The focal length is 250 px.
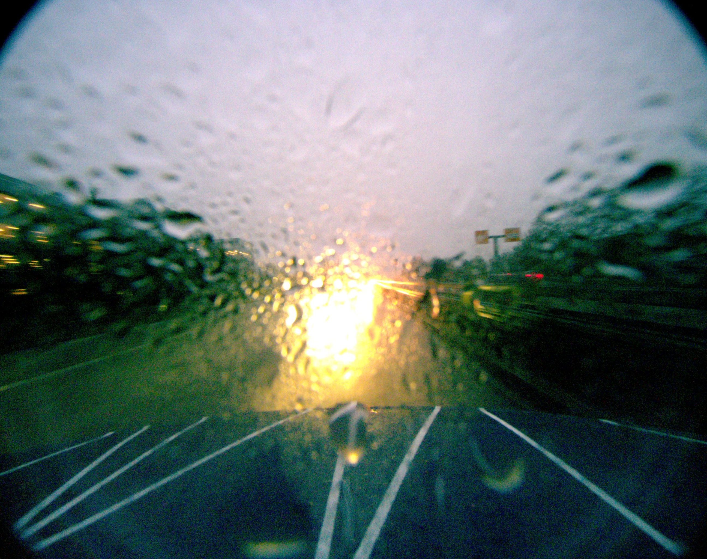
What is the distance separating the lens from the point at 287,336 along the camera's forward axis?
7855 millimetres

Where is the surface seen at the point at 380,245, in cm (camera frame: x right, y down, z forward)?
(258, -363, 2461)

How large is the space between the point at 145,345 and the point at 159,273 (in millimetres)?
27126

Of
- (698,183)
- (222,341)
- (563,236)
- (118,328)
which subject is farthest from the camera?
(563,236)

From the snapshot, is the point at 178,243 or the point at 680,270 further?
the point at 178,243

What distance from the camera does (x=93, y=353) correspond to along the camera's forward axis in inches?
264

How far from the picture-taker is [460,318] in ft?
28.1

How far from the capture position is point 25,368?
5.51 m

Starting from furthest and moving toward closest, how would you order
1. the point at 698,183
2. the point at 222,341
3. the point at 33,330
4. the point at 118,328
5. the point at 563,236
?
the point at 563,236
the point at 698,183
the point at 33,330
the point at 118,328
the point at 222,341

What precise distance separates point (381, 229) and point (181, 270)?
27.6 metres

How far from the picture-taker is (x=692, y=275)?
21696mm

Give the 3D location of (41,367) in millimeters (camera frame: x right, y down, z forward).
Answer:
(-7141, 1938, 5659)

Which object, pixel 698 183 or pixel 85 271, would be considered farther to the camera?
pixel 698 183

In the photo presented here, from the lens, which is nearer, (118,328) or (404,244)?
(118,328)

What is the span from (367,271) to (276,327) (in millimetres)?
16391

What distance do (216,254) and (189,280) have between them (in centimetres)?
1215

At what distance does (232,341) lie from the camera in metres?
7.41

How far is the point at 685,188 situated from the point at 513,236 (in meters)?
16.5

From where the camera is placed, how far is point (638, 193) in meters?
29.0

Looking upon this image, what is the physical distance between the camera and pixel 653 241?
24297 millimetres

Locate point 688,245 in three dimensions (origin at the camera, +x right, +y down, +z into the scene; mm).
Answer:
(29411, -3204, 21887)

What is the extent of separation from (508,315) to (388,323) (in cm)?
423

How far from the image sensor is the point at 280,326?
966 cm
